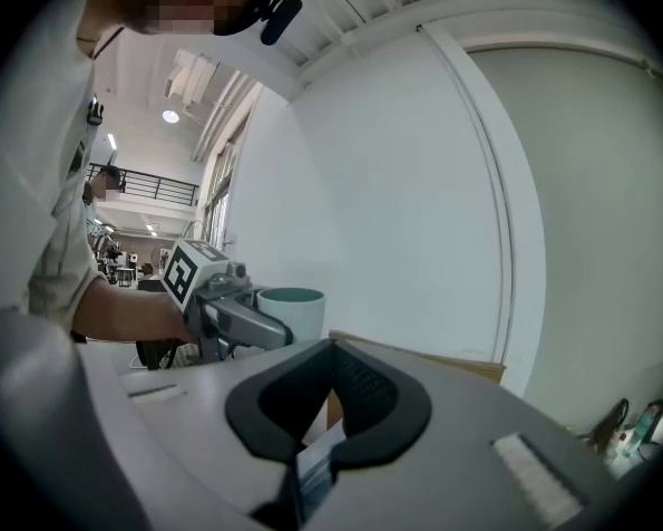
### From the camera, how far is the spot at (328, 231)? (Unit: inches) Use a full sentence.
The distance between the camera and the spot at (328, 231) comes out to 29.2 inches.

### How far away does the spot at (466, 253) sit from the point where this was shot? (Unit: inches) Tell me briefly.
The scene depth at the spot at (466, 253) is 16.4 inches.

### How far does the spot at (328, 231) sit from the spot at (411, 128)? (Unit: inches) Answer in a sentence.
As the crow flies, the spot at (411, 128) to the spot at (328, 231) is 21.8 inches.

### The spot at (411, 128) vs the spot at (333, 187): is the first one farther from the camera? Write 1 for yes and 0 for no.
0

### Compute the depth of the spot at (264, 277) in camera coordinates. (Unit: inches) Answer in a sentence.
Along the camera's viewing axis, the spot at (264, 277) is 42.5 inches out.

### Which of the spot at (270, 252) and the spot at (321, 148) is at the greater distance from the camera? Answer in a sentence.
Comparing the spot at (321, 148) and the spot at (270, 252), the more distant object is the spot at (270, 252).

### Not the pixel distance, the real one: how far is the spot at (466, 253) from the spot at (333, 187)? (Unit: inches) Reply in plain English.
Straight-line distance, the spot at (466, 253) to the spot at (333, 187): 23.5 inches.

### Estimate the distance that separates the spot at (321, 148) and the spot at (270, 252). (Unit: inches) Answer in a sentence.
The distance of the spot at (321, 148) from the spot at (270, 252) is about 27.2 inches.

